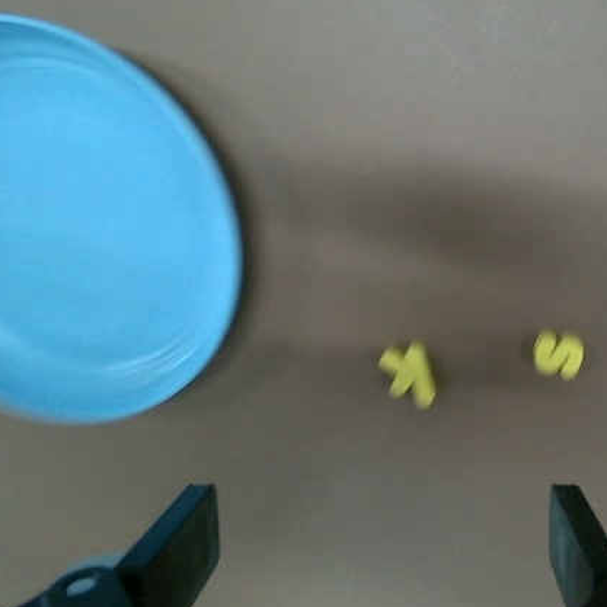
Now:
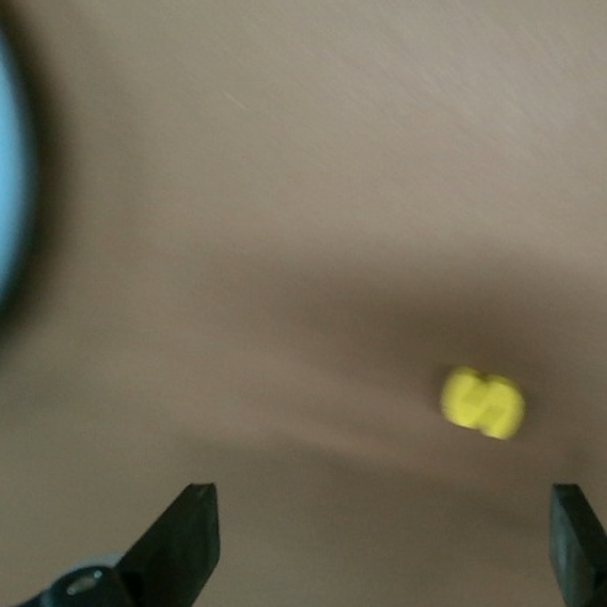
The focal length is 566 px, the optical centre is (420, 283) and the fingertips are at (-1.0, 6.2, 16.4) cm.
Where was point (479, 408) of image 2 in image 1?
[553, 358]
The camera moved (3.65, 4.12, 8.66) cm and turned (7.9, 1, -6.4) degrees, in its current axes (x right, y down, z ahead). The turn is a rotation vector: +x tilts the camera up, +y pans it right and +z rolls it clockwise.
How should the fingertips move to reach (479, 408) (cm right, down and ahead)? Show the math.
Match in image 1: (553, 358)
Lens distortion: small
With the camera's turn undone = (553, 358) rotated by (-7.9, -1, 6.4) degrees = (533, 453)
Parallax in x = 533 - 479 = 54 px
Pixels from centre = 533 - 420 = 113 px
Depth = (focal length * move right - pixels from centre * move ahead) / parallax = (566 * 3.65 - 113 * 8.66) / 54 = (2065.9 - 978.58) / 54 = 1087.32 / 54 = 20.1 cm
Right of the camera = (x - centre x) * depth / focal length = (479 - 420) * 20.1 / 566 = 2.1 cm
Down from the camera = (y - centre y) * depth / focal length = (408 - 283) * 20.1 / 566 = 4.4 cm
Offset = (right, down, depth) - fingertips = (2.1, 4.4, 20.1) - (-1.0, 6.2, 16.4) = (3.1, -1.8, 3.7) cm
Between the fingers? no
